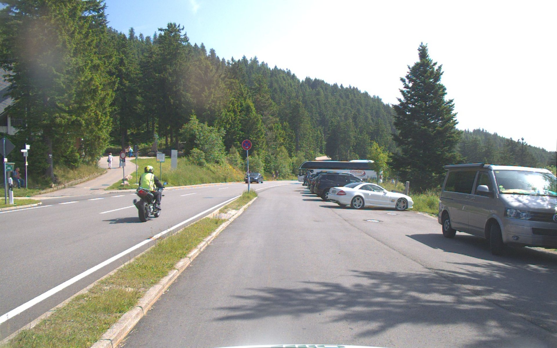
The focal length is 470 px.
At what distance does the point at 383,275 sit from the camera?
7243 millimetres

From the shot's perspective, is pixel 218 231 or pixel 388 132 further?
pixel 388 132

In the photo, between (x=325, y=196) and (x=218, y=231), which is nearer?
(x=218, y=231)

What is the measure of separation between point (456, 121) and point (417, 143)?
3325mm

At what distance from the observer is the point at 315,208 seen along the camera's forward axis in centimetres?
2222

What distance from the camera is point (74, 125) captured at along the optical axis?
35.8 meters

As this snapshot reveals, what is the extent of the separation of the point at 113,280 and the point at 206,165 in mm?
61466

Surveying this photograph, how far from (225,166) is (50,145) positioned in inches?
1659

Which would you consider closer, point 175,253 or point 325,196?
point 175,253

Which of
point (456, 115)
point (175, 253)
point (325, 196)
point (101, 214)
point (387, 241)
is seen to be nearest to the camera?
point (175, 253)

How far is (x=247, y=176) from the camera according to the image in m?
76.7

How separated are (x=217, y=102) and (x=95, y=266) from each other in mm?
73914

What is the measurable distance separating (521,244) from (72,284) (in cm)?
868

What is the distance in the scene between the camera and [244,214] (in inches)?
714

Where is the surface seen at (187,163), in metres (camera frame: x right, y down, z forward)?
(-12.80, -0.97, 62.97)

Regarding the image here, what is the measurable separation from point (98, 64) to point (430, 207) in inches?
1250

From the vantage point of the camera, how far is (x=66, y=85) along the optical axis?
35751 millimetres

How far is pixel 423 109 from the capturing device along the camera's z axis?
120 feet

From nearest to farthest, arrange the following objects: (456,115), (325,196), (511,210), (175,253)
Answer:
(175,253), (511,210), (325,196), (456,115)

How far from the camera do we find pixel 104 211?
676 inches

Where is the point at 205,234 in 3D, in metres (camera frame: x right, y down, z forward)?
(-1.81, 1.41, 10.97)

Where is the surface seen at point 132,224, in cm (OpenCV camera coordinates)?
(-436, 146, 1359)

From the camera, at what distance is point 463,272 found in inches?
302
